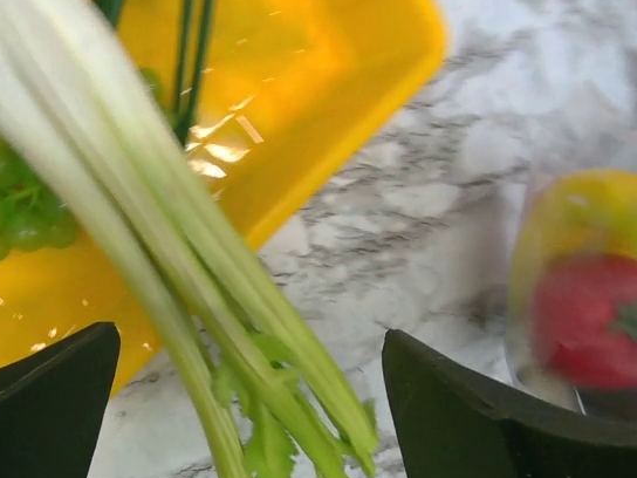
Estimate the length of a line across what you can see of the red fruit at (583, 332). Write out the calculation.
Actual size ≈ 7.5 cm
Edge pixels: (583, 258), (583, 387)
Size in pixels = 387 − 258 = 129 px
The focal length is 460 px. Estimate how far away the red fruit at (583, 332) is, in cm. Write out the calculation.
Depth = focal length × actual size / size in pixels = 460 × 7.5 / 129 = 26.7 cm
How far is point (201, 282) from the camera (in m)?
0.189
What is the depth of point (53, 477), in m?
0.105
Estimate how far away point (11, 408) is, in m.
0.088
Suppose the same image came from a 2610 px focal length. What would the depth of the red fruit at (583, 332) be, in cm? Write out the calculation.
Depth = focal length × actual size / size in pixels = 2610 × 7.5 / 129 = 151.7 cm
